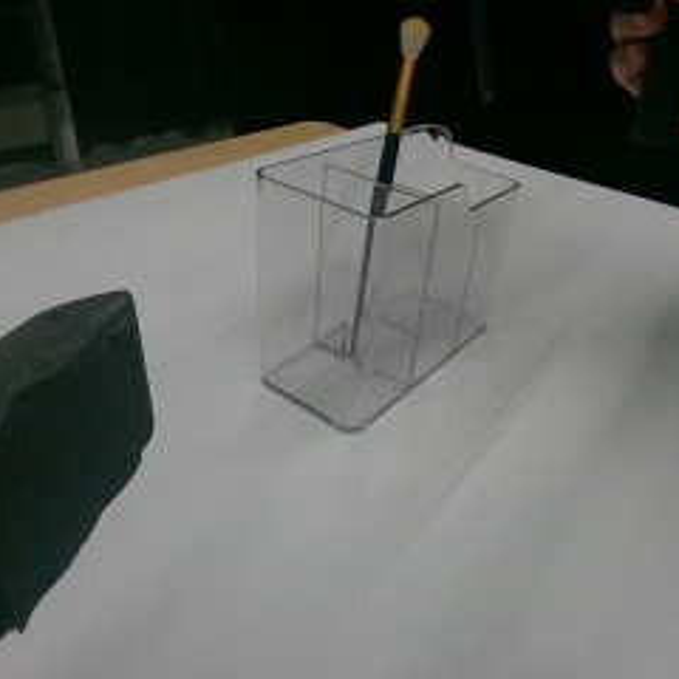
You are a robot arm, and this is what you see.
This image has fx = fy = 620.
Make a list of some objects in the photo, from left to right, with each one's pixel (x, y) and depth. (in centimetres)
clear plastic organizer: [369, 287]; 23.2 cm
makeup brush: [414, 35]; 28.6 cm

